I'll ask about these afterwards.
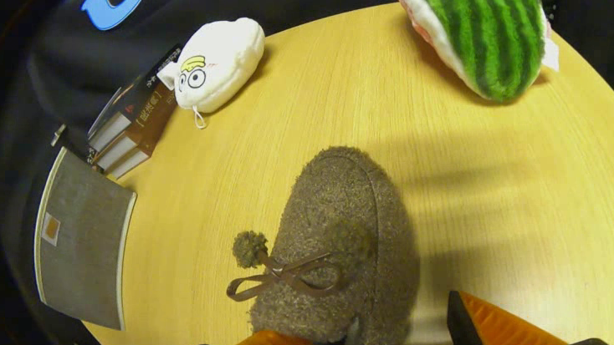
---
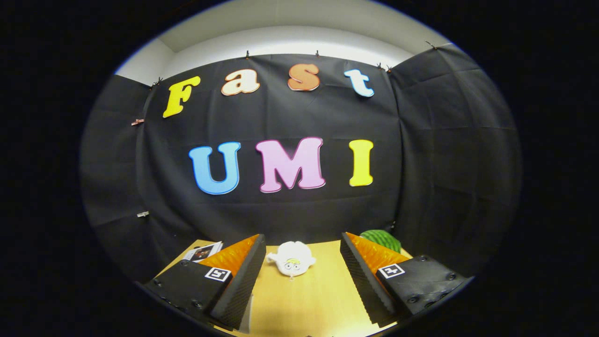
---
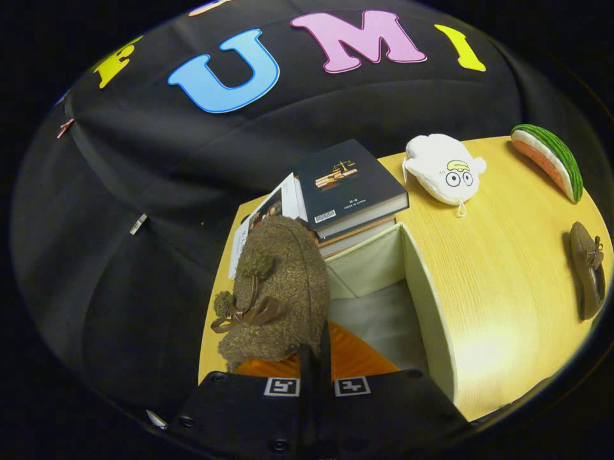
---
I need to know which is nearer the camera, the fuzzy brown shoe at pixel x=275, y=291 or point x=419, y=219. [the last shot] fuzzy brown shoe at pixel x=275, y=291
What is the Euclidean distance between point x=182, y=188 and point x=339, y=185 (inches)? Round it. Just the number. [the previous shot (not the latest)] 38
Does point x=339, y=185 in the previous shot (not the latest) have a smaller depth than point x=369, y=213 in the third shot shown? No
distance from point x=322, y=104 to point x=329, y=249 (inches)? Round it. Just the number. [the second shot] 36
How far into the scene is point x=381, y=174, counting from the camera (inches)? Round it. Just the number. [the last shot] 14
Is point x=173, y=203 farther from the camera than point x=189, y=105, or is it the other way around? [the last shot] point x=173, y=203
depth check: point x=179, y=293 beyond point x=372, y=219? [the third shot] Yes
